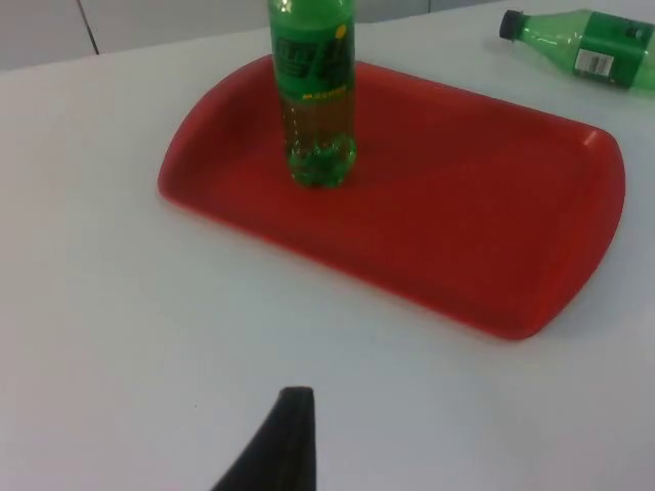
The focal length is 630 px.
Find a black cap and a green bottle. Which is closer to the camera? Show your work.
Black cap: pixel (513, 20), depth ≈ 65.4 cm
Green bottle: pixel (312, 31), depth ≈ 43.6 cm
Depths: 43.6 < 65.4
Closer: green bottle
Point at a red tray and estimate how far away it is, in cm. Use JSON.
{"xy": [478, 205], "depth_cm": 53.8}
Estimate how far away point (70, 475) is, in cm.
39.9
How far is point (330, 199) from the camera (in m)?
0.546
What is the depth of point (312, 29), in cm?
43.5
